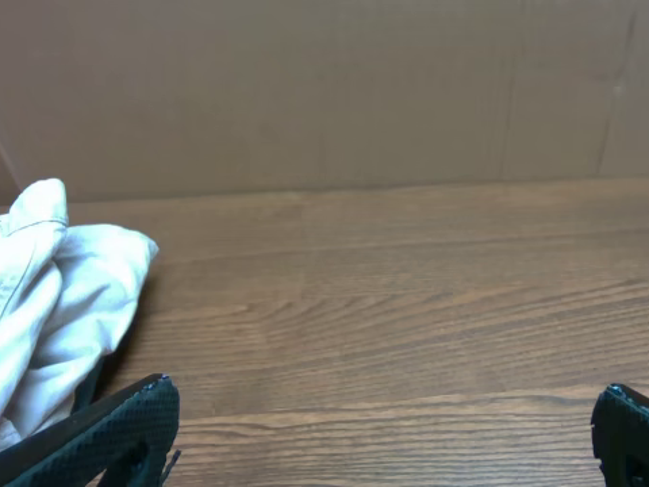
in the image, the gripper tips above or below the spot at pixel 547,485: above
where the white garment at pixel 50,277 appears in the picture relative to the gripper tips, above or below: above
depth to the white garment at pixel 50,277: 291 mm
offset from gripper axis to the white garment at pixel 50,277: 227 mm to the left; 76 mm down
